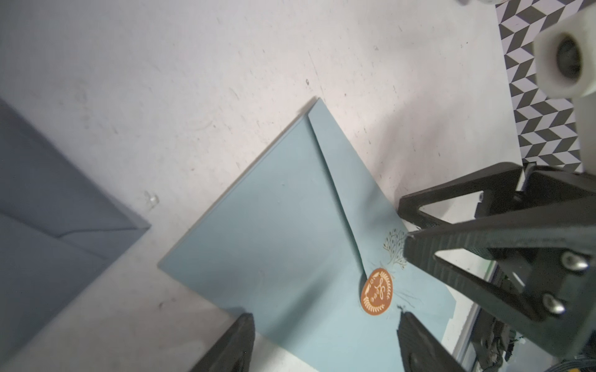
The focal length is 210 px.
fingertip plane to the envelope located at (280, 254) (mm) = 24
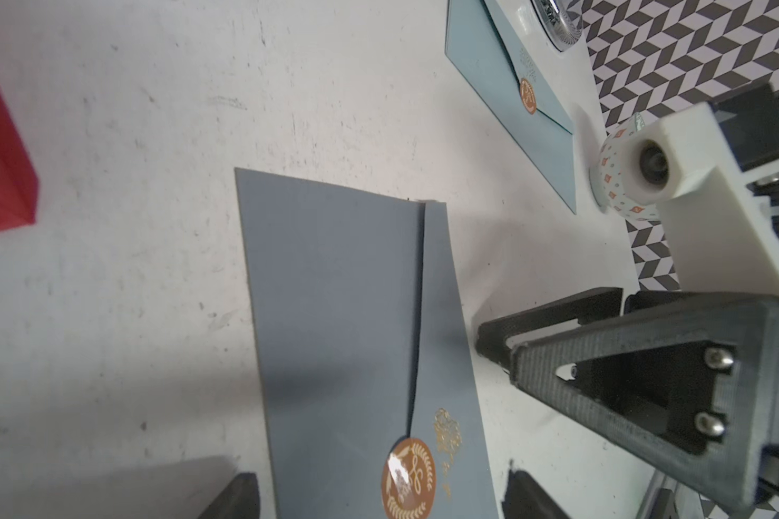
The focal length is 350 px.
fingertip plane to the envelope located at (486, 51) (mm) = 262
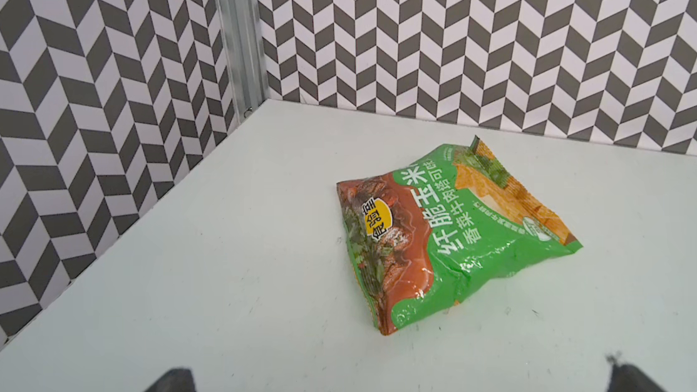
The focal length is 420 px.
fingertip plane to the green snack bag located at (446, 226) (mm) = 161
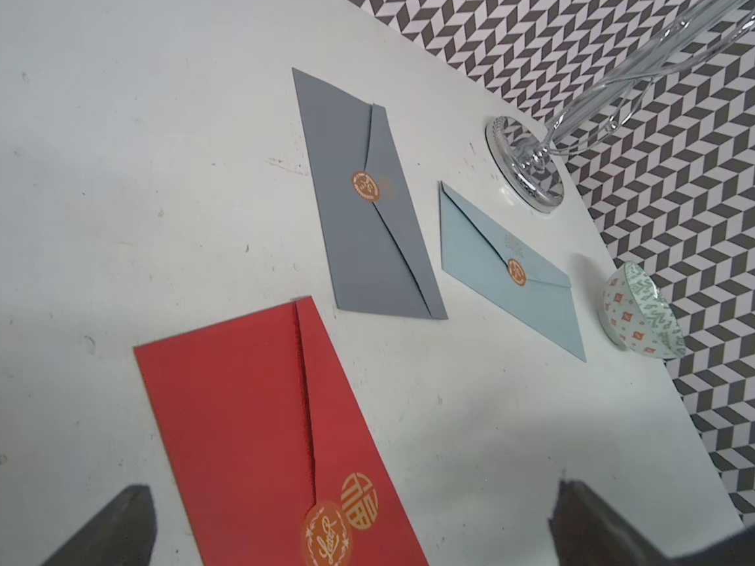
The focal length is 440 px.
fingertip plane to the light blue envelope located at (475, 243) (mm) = 344
